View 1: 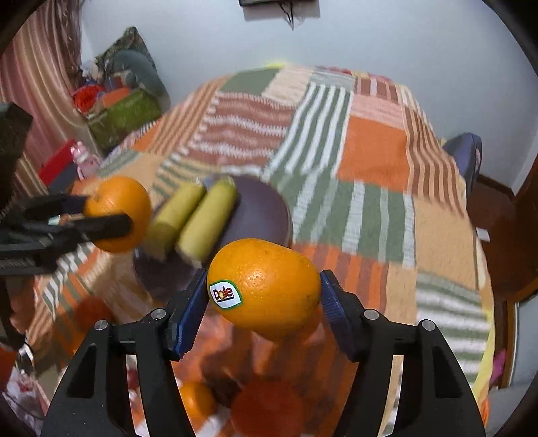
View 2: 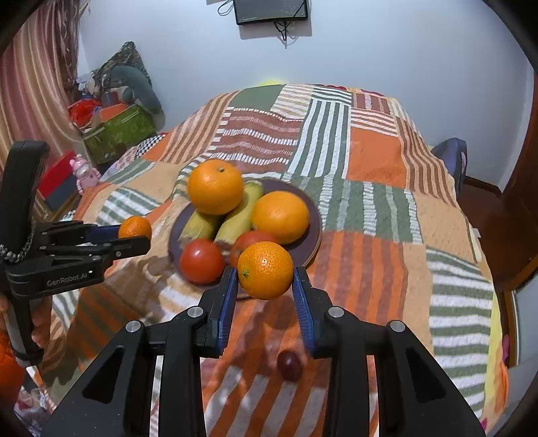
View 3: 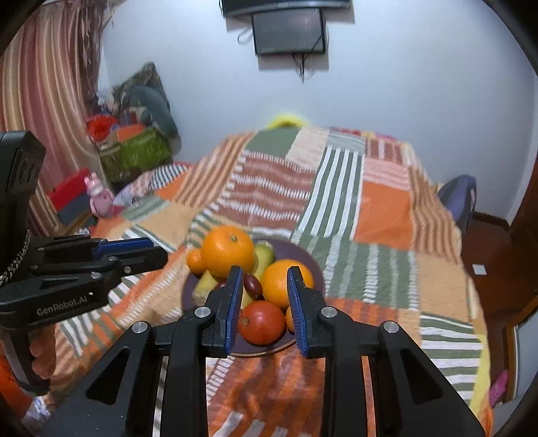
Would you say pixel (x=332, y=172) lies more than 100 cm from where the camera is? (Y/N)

N

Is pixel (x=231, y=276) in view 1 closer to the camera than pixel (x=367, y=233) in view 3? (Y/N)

Y

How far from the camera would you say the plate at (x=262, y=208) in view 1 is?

About 24.2 cm

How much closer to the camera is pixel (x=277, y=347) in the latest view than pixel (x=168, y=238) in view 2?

7.5 cm

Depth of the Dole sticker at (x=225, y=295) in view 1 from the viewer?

About 9.5 cm

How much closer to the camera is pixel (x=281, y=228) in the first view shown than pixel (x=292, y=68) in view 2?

74.3 cm

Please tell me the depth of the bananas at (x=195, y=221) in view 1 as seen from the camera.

About 21.4 cm

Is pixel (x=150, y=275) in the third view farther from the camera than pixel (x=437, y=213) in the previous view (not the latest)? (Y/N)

Y

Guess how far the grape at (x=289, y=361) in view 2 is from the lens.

About 13.3 cm

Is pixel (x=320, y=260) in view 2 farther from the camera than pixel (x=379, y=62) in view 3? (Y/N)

N

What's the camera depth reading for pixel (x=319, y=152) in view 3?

About 50.1 cm

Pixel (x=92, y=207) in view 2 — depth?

About 30.8 cm

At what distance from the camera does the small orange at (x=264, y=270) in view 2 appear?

About 10.9 cm

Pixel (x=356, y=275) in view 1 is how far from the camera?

About 17.6 cm

